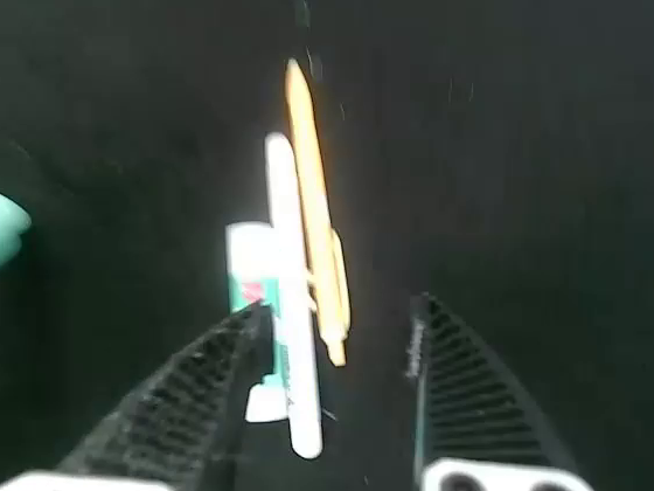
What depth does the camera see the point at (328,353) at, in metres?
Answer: ~0.238 m
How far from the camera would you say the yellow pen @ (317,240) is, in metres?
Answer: ~0.249 m
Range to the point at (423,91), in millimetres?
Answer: ~275 mm
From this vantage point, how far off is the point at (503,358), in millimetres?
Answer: ~249 mm
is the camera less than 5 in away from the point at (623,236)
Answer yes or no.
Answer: No
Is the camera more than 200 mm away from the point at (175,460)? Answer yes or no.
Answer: No
